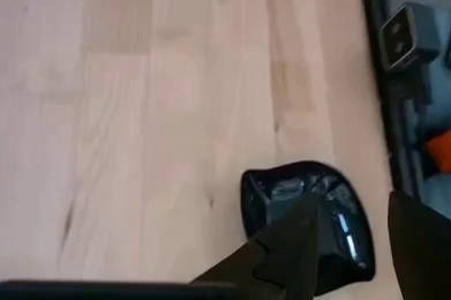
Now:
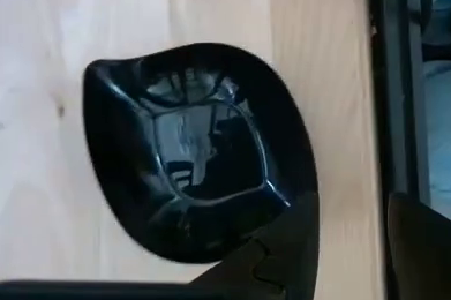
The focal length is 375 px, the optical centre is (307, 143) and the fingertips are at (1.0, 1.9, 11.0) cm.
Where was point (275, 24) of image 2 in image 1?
[335, 151]
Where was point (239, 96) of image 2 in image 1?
[325, 191]
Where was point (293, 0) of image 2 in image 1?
[345, 137]
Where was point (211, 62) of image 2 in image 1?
[311, 172]
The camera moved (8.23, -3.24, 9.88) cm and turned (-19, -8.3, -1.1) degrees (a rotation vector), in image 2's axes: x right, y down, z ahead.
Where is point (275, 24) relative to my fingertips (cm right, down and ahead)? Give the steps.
Match in image 1: (335, 151)
Lens distortion: small
With the camera's turn undone = (335, 151) rotated by (19, 8.3, 1.1) degrees = (395, 22)
Disparity in x = 395 - 275 = 120 px
Pixels from centre = 395 - 307 = 88 px
Depth = (focal length * move right - pixels from centre * move ahead) / disparity = (375 * 8.23 - 88 * 9.88) / 120 = (3086.25 - 869.44) / 120 = 2216.81 / 120 = 18.5 cm
Right of the camera = (x - centre x) * depth / focal length = (275 - 307) * 18.5 / 375 = -1.6 cm
Down from the camera = (y - centre y) * depth / focal length = (24 - 143) * 18.5 / 375 = -5.9 cm
From the fingertips = (right, down, depth) - fingertips = (-1.6, -5.9, 18.5) - (1.0, 1.9, 11.0) = (-2.6, -7.8, 7.5) cm
Would the fingertips close on that exact spot? no
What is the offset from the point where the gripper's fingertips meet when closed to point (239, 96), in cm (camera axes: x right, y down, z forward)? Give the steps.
Match in image 1: (325, 191)
Lens distortion: small
With the camera's turn undone = (325, 191) rotated by (19, 8.3, 1.1) degrees = (382, 66)
Disparity in x = 382 - 239 = 143 px
Pixels from centre = 382 - 307 = 75 px
Depth = (focal length * move right - pixels from centre * move ahead) / disparity = (375 * 8.23 - 75 * 9.88) / 143 = (3086.25 - 741) / 143 = 2345.25 / 143 = 16.4 cm
Right of the camera = (x - centre x) * depth / focal length = (239 - 307) * 16.4 / 375 = -3.0 cm
Down from the camera = (y - centre y) * depth / focal length = (96 - 143) * 16.4 / 375 = -2.1 cm
From the fingertips = (right, down, depth) - fingertips = (-3.0, -2.1, 16.4) - (1.0, 1.9, 11.0) = (-4.0, -4.0, 5.4) cm
Would the fingertips close on that exact spot? no
